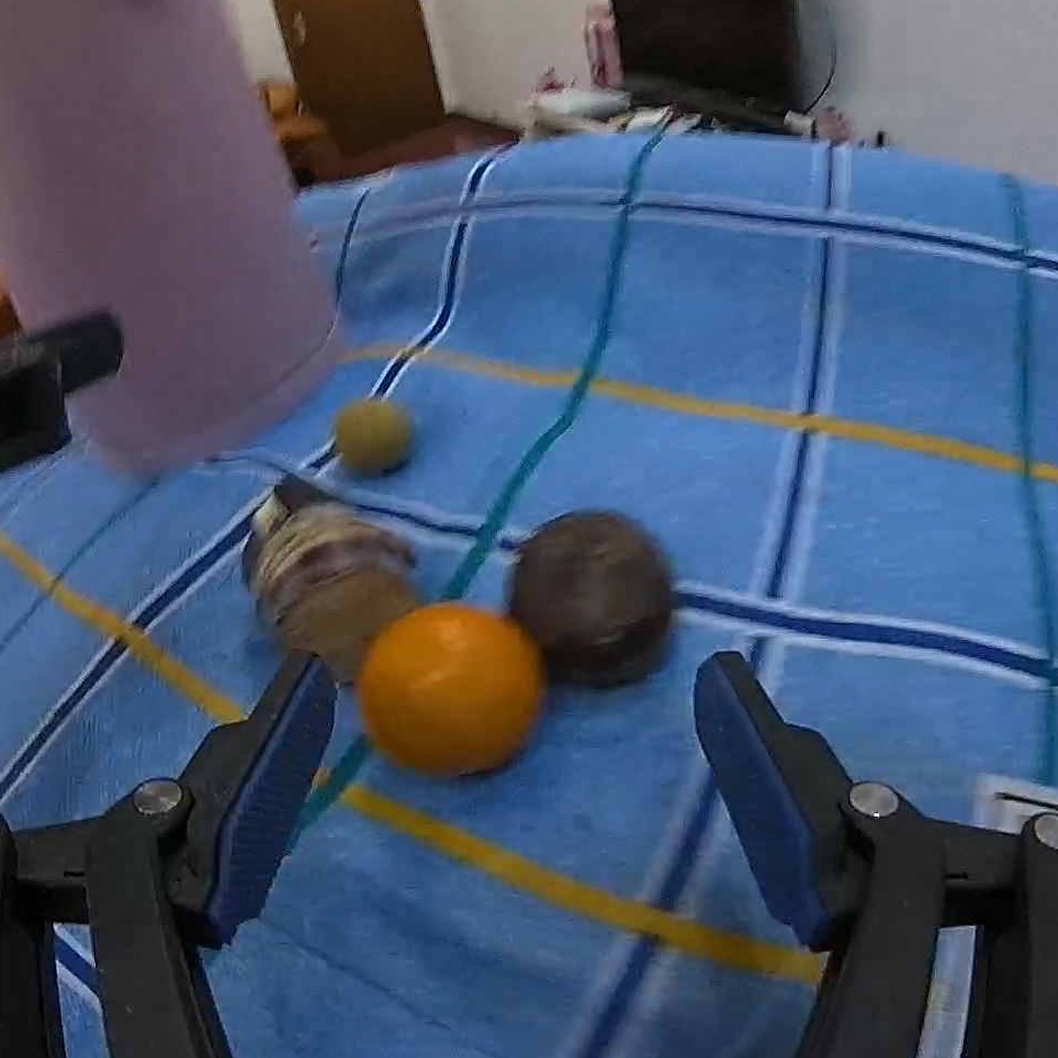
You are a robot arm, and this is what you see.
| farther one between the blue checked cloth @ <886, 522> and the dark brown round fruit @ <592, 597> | The blue checked cloth |
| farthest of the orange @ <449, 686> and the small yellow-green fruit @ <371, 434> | The small yellow-green fruit |
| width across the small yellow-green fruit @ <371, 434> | 1 in |
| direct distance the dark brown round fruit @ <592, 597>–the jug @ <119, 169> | 8 in |
